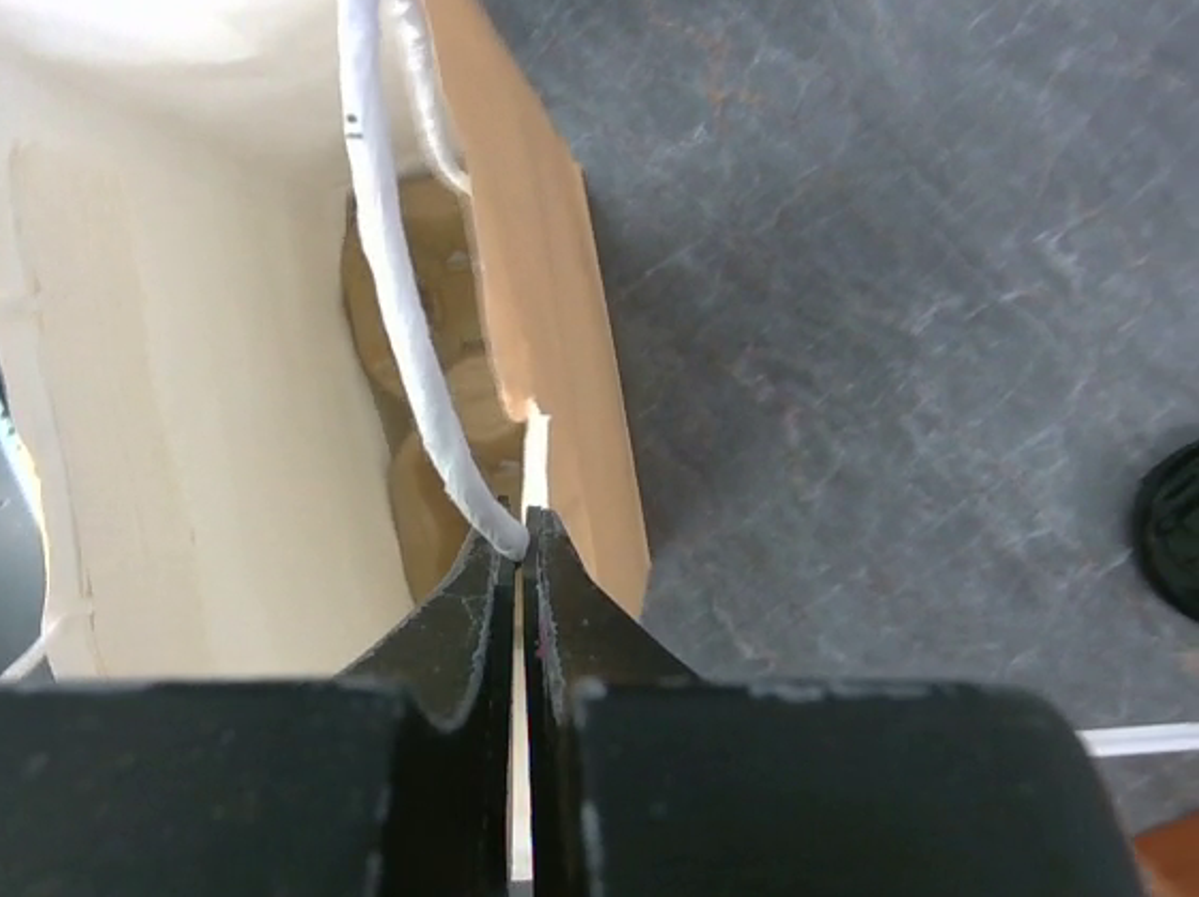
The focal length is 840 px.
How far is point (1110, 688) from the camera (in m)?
0.400
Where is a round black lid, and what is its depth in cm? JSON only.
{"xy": [1174, 526], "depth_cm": 38.5}
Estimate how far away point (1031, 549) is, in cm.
40.4
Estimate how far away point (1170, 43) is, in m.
0.386
